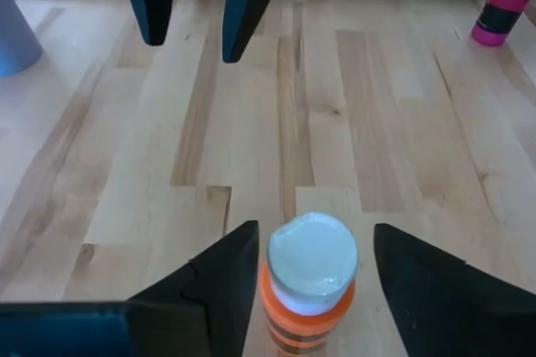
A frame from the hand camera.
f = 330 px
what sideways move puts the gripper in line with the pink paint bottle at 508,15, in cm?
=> Roughly 20.0 cm right.
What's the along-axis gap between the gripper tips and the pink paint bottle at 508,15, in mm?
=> Approximately 248 mm.
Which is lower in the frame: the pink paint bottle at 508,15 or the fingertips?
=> In the frame, the fingertips appear lower than the pink paint bottle at 508,15.
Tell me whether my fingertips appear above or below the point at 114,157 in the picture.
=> The fingertips appear below the point at 114,157 in the picture.
